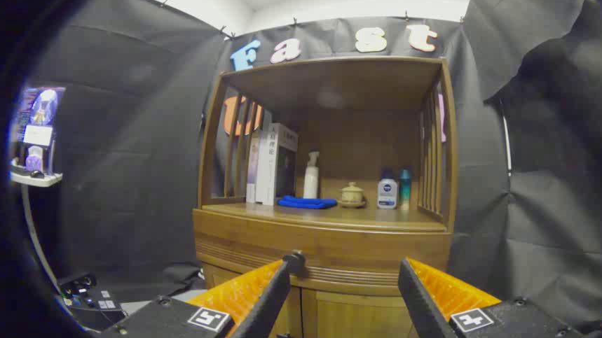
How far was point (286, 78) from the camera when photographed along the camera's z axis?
553 mm

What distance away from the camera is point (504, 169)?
26.23 inches

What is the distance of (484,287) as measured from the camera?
620mm

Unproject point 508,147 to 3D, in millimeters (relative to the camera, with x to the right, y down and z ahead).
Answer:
(881, -121, 661)

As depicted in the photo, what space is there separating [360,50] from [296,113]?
730 millimetres

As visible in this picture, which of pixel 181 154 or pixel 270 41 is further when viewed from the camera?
pixel 270 41

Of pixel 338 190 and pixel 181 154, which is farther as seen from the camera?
pixel 181 154

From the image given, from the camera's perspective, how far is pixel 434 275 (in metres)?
0.100

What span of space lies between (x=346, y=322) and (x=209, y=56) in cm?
183.3

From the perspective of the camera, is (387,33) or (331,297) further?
(387,33)

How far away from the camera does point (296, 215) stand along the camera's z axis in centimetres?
49.2

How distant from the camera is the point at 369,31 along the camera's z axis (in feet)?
3.674

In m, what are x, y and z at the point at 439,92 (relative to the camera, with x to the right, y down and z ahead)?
(0.335, -0.229, 0.460)

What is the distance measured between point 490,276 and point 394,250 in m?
0.804

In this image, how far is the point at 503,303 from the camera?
46 mm

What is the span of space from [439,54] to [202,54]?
154.4 centimetres

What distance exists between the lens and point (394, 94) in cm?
56.5

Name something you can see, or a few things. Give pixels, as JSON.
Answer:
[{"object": "countertop", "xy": [342, 216]}]
